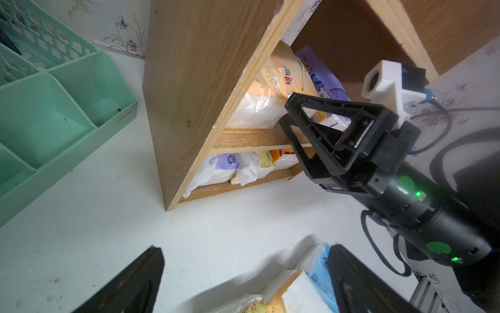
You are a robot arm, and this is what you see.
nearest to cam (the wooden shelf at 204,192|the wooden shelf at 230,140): The wooden shelf at 230,140
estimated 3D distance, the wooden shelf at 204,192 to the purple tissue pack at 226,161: 68mm
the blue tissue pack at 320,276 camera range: 324mm
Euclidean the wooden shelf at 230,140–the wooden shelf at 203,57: 78mm
